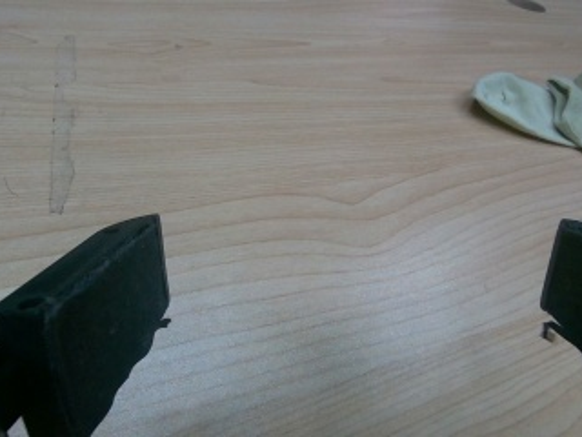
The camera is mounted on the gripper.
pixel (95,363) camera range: 6.6 centimetres
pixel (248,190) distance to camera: 17.7 centimetres
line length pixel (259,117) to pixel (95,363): 17.2 centimetres
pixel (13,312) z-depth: 5.6 centimetres
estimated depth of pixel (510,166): 21.8 centimetres
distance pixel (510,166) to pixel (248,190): 15.1 centimetres
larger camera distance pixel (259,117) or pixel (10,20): Pixel (10,20)
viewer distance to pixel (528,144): 23.6 centimetres
